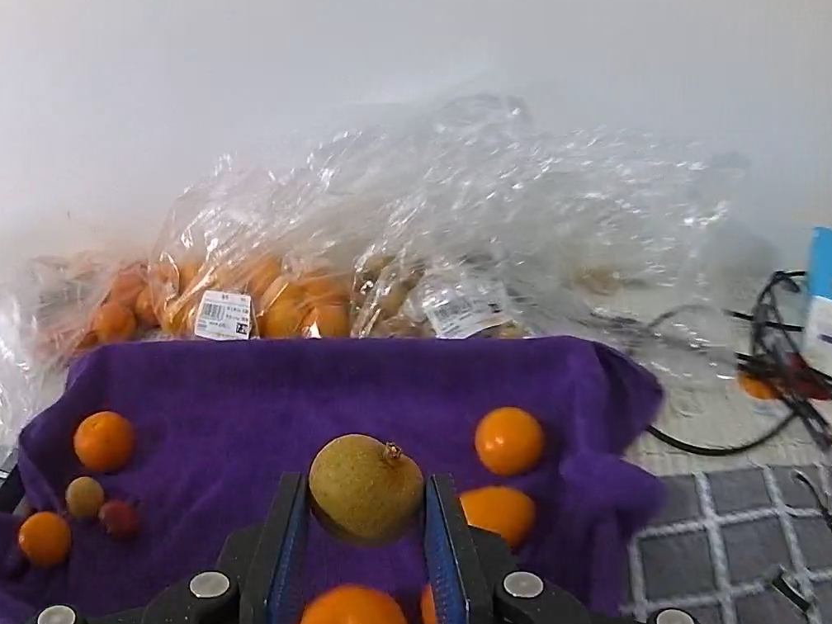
1. For a time-of-flight sensor at the lens, would the brownish-green fruit at (x=366, y=488) or the greenish-brown round fruit at (x=84, y=496) return its echo earlier? Answer the greenish-brown round fruit at (x=84, y=496) or the brownish-green fruit at (x=366, y=488).
The brownish-green fruit
2. Project the centers of the greenish-brown round fruit at (x=84, y=496) and the brownish-green fruit at (x=366, y=488) onto the image's horizontal axis. Which end of the resulting interval, left or right, comes from the greenish-brown round fruit at (x=84, y=496)?
Left
3. Going by the picture, should the greenish-brown round fruit at (x=84, y=496) be shifted left or right to make it less off-centre?
Right
4. In photo terms, if a rope tied to the grey checked cover at (x=769, y=525) is pulled rightwards, does the grey checked cover at (x=769, y=525) move away from the centre or toward the centre?
Away from the centre
